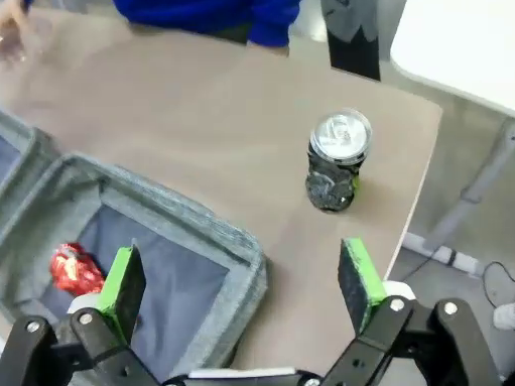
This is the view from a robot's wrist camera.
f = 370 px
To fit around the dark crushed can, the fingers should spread 50 mm.
